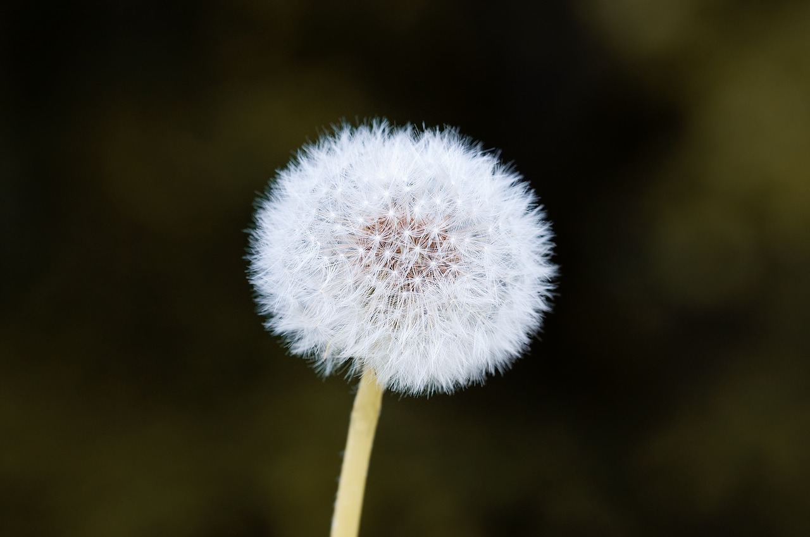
Let's figure out how wide the fluffy white sphere is. Measure in inches.
Around 1.7 inches
How wide is the seed head center where the fingers would close on it (inches)?
Around 0.6 inches
